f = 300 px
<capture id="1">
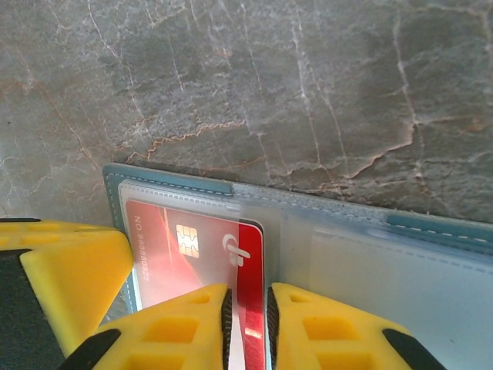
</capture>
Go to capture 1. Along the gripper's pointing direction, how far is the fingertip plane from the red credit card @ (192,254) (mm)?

Around 10 mm to go.

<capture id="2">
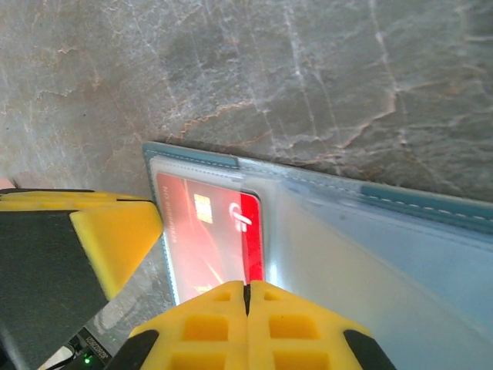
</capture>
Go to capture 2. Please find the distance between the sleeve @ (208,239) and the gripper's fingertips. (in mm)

It measures 31 mm.

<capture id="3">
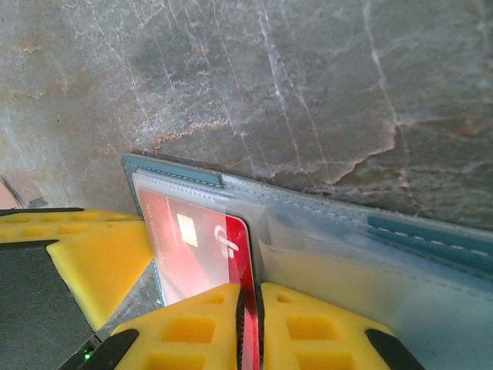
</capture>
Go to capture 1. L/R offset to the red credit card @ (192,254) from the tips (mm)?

About 19 mm to the left, I think.

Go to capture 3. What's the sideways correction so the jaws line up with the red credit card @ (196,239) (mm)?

Looks like 19 mm to the left.

